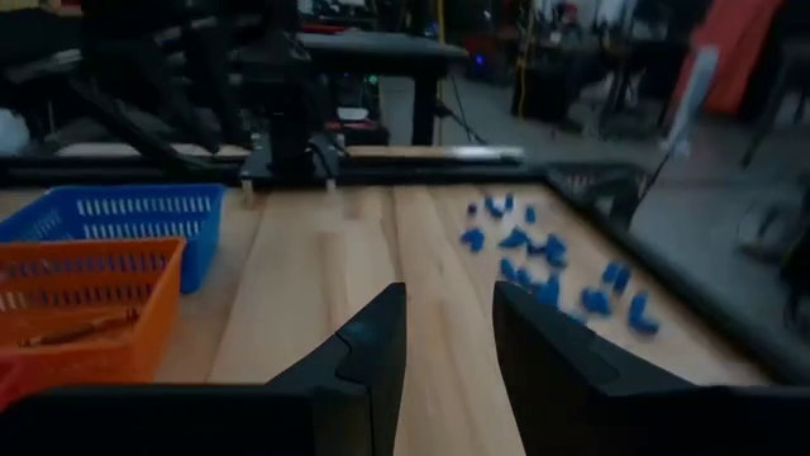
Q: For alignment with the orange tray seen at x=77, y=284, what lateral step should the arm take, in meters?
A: 0.257 m left.
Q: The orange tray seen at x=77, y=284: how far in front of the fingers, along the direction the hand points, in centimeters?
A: Roughly 17.2 cm.
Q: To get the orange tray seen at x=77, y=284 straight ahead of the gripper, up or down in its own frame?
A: Down.
